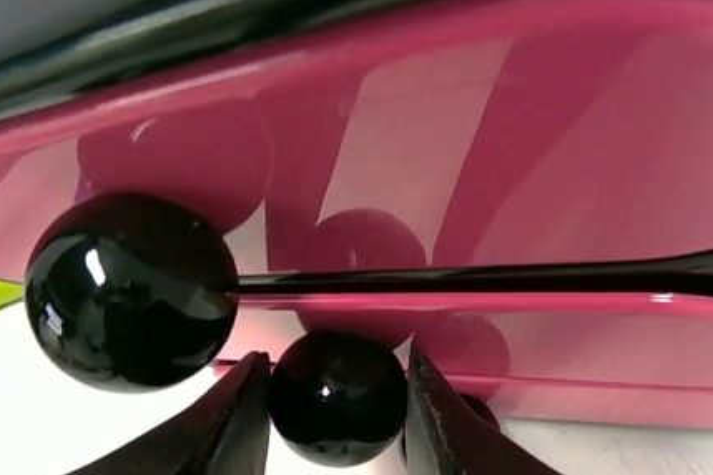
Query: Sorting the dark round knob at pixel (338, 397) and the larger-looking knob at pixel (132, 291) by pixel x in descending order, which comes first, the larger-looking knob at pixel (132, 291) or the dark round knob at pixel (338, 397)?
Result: The dark round knob.
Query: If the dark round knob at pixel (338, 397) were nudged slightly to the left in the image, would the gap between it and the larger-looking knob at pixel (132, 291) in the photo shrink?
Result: Yes.
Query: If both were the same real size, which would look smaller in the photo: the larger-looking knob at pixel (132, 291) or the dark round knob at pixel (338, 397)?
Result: The dark round knob.
